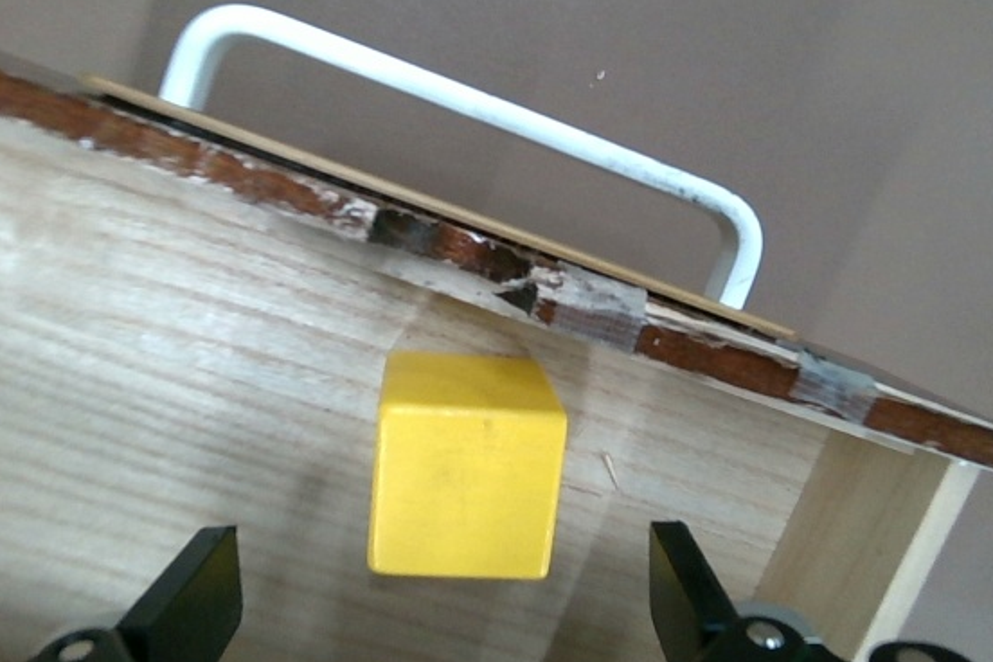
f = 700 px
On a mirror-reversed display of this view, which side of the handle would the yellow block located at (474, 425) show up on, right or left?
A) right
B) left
B) left

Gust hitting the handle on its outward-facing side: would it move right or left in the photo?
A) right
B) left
A) right

